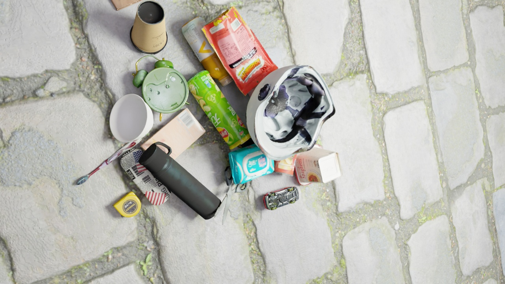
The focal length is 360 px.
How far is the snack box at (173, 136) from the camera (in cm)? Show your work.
Edges: (143, 150), (190, 110)
Physical span parallel to the image plane ≈ 16.1 cm
Span in pixels = √((190 - 143)² + (150 - 110)²) = 62 px
Depth = focal length × physical span / span in pixels = 360 × 16.1 / 62 = 93.5 cm
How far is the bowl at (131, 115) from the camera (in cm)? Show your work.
Edges: (130, 93), (130, 142)
Physical span parallel to the image plane ≈ 11.9 cm
Span in pixels = 142 - 93 = 49 px
Depth = focal length × physical span / span in pixels = 360 × 11.9 / 49 = 87.4 cm
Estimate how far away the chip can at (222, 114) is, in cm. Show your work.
Edges: (195, 74), (242, 144)
Physical span parallel to the image plane ≈ 22.5 cm
Span in pixels = √((242 - 195)² + (144 - 74)²) = 84 px
Depth = focal length × physical span / span in pixels = 360 × 22.5 / 84 = 96.4 cm
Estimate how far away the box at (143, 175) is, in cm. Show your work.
Edges: (127, 151), (162, 203)
Physical span parallel to the image plane ≈ 16.2 cm
Span in pixels = √((162 - 127)² + (203 - 151)²) = 63 px
Depth = focal length × physical span / span in pixels = 360 × 16.2 / 63 = 92.6 cm
